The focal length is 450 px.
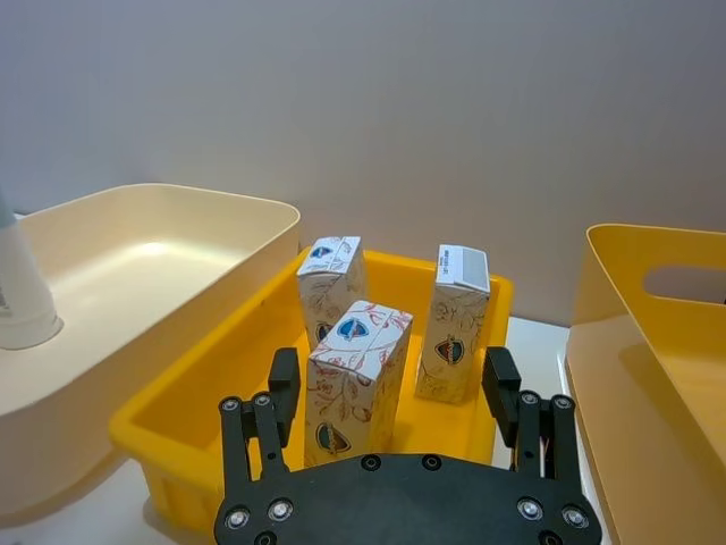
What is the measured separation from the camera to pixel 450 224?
1.397 feet

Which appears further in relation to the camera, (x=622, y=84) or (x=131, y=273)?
(x=131, y=273)

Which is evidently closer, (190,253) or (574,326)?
(574,326)

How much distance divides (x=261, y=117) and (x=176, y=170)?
0.141m

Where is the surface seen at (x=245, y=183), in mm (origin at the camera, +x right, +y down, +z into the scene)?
(-131, -98, 491)

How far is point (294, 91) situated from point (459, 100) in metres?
0.158

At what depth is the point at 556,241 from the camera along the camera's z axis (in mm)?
398

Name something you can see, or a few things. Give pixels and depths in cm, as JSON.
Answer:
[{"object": "cartons", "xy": [354, 380], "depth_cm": 20.7}]

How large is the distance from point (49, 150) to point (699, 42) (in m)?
0.708

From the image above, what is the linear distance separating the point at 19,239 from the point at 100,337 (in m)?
0.103

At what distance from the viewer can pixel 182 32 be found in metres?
0.439

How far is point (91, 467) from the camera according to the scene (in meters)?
0.260

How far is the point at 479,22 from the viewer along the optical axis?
1.130 feet

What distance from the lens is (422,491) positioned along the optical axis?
112mm

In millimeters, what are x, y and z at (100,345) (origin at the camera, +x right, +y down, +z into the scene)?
(-229, 63, 382)

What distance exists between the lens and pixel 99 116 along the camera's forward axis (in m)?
0.525

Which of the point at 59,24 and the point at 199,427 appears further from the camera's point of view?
the point at 59,24

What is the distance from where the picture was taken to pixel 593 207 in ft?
1.227
